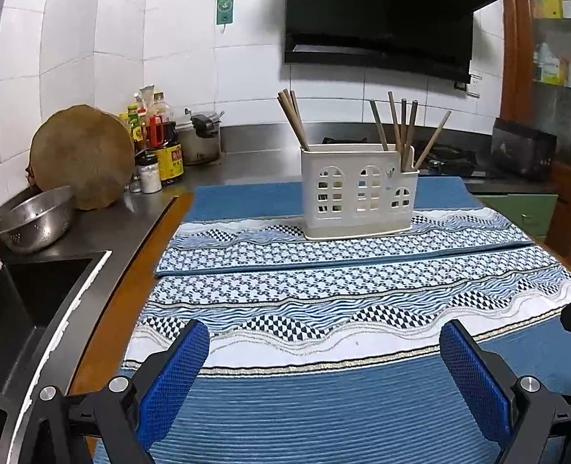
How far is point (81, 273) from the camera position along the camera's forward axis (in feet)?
1.44

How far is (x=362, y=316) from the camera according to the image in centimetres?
31.4

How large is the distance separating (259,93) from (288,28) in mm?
312

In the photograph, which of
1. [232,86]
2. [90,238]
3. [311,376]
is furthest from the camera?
[232,86]

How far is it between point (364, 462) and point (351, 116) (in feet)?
4.25

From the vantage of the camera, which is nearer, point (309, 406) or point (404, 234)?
point (309, 406)

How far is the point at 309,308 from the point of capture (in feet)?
1.10

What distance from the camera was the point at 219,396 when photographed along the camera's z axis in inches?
9.05

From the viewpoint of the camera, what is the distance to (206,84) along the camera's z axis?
43.75 inches

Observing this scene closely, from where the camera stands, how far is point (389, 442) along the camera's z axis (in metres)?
0.18

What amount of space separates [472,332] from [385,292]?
0.12 metres

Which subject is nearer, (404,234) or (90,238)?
(404,234)

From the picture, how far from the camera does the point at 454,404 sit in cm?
19.5

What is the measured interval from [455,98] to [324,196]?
125.8cm

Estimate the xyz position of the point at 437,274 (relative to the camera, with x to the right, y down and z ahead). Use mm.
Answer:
(216, 60, 374)

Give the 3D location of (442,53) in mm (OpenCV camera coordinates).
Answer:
(688, -837, 1014)

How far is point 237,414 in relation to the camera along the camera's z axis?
0.21 meters
